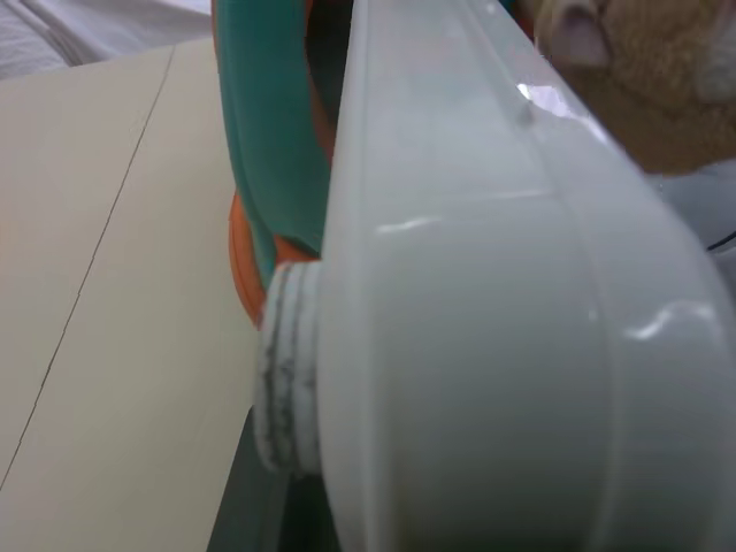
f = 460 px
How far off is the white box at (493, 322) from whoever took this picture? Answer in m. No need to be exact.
0.05 m
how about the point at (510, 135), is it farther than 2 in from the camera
yes
